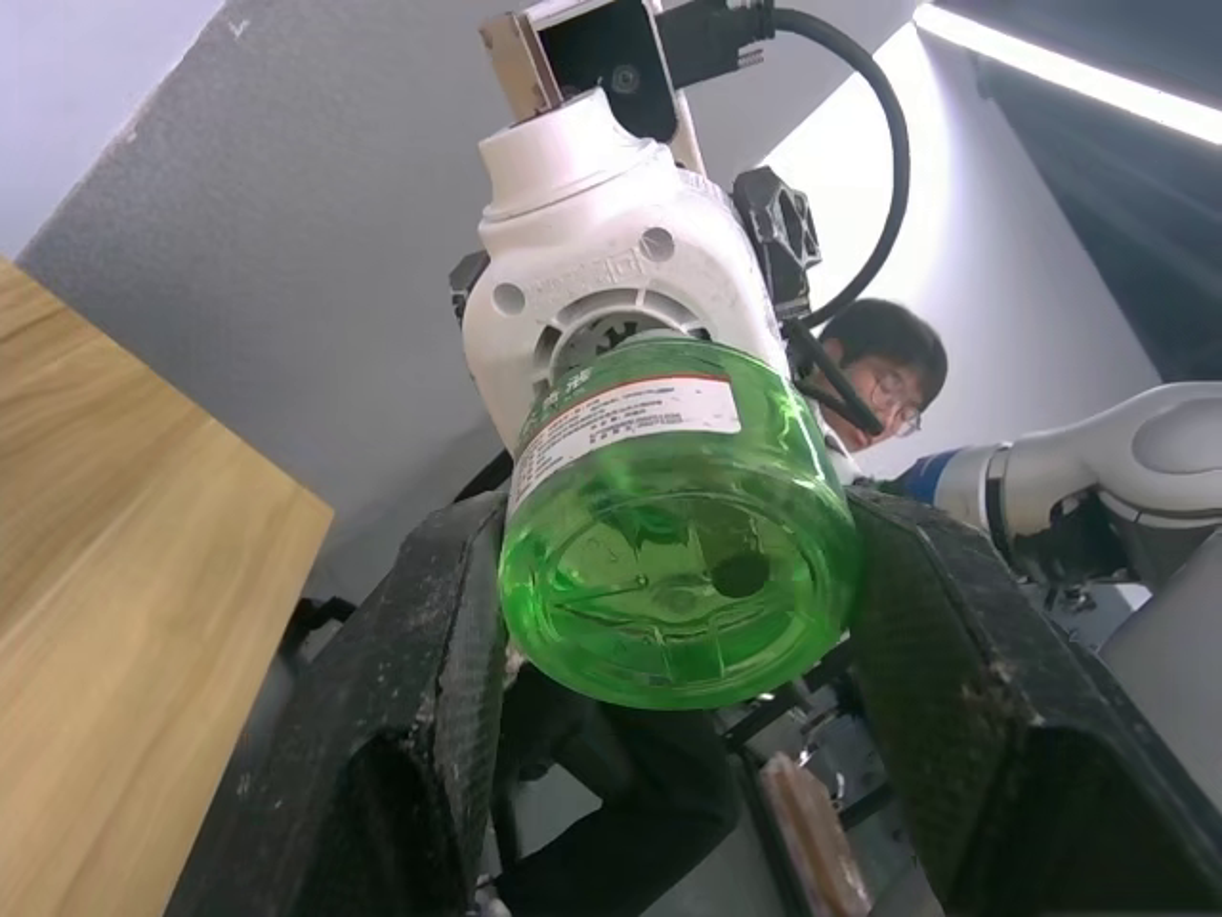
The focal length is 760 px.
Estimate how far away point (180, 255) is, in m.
0.71
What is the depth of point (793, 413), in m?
0.10
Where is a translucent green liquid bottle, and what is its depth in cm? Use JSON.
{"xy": [680, 558], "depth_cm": 9.0}
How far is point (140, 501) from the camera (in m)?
0.40
